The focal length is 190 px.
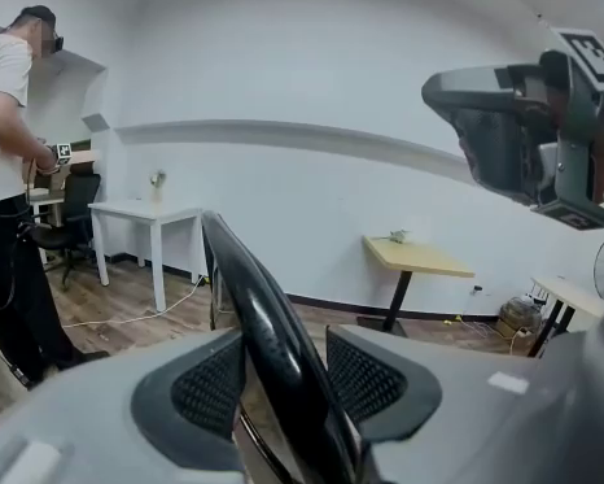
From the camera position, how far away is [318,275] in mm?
1725

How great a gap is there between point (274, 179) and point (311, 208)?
0.39m

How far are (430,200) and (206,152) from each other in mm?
1983

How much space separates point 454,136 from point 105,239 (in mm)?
3619

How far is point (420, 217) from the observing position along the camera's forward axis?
5.024 feet

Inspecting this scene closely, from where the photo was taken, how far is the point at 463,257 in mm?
1589

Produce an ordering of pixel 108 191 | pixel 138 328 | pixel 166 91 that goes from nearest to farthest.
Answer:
pixel 138 328
pixel 166 91
pixel 108 191

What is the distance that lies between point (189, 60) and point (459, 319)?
12.082ft

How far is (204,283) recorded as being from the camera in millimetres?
1808

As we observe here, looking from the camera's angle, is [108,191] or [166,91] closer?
[166,91]

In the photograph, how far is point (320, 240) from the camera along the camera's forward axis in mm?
1644

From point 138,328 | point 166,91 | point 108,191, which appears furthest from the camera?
point 108,191

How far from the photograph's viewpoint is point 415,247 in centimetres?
142.6

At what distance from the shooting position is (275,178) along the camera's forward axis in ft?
5.06

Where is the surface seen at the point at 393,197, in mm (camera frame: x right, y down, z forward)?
(748, -353, 1511)

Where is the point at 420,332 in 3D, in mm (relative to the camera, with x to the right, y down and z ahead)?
(1076, 821, 1566)

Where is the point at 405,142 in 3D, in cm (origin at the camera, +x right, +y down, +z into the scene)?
(79.4, -74.7, 130.8)

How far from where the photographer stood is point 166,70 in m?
1.19

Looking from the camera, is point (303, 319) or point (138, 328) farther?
point (303, 319)

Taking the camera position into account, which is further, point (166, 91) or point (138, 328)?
point (166, 91)

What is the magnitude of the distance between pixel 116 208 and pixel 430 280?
275.0 cm

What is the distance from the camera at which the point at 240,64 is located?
1.19 meters

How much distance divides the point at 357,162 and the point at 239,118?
99.2cm
